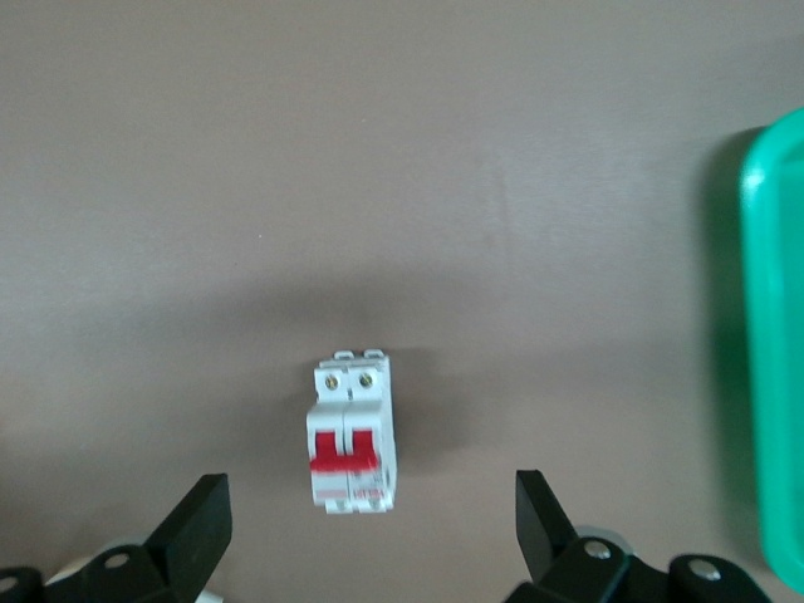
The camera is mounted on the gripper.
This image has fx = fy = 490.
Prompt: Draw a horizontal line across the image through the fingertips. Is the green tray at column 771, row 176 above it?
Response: Yes.

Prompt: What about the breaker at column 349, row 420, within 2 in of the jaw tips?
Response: No.

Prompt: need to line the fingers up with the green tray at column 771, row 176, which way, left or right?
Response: Right.

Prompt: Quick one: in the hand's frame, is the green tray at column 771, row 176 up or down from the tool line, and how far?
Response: It's 11.4 cm up in the gripper's frame.

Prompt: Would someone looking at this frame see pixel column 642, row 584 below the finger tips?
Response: Yes.

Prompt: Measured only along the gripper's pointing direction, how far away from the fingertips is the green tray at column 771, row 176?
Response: Still 8.8 cm.

